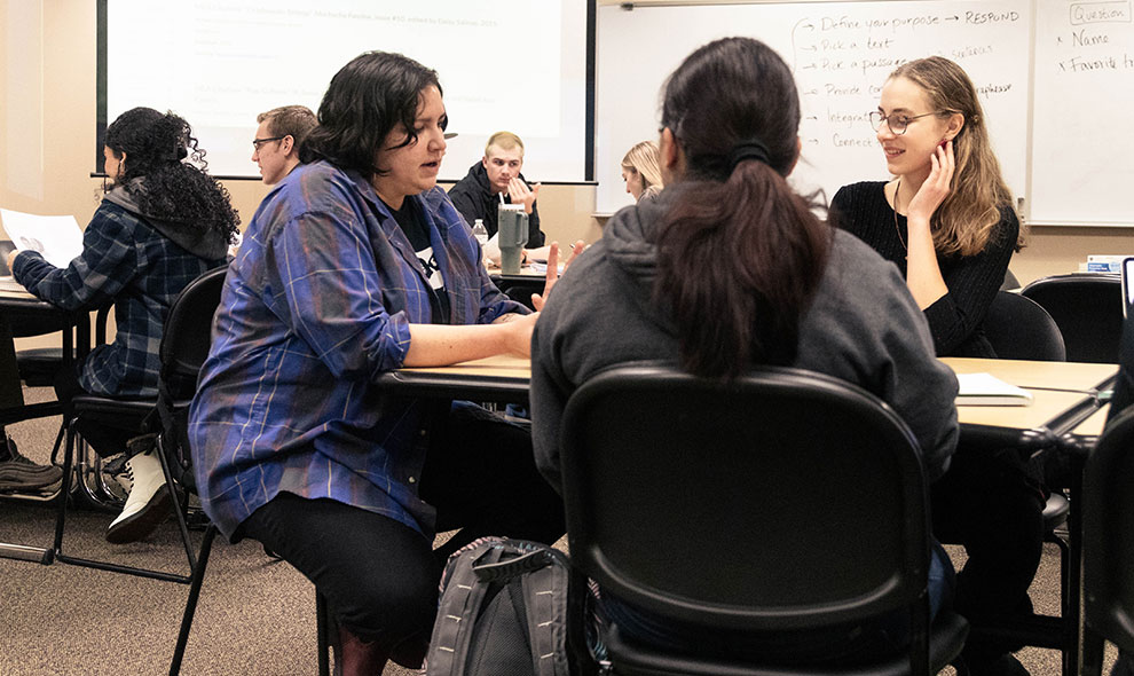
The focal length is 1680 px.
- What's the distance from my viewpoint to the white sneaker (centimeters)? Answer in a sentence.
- It's about 448 cm away.
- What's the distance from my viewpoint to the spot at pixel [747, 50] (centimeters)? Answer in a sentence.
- It's about 241 cm away.
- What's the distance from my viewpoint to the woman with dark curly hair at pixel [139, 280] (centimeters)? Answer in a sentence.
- It's about 445 cm away.
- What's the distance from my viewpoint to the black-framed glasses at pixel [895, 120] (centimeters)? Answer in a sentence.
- It's about 365 cm away.
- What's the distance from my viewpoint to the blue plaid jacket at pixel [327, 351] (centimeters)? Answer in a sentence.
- It's about 295 cm away.
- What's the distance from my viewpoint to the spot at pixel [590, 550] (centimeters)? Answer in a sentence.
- It's about 247 cm away.
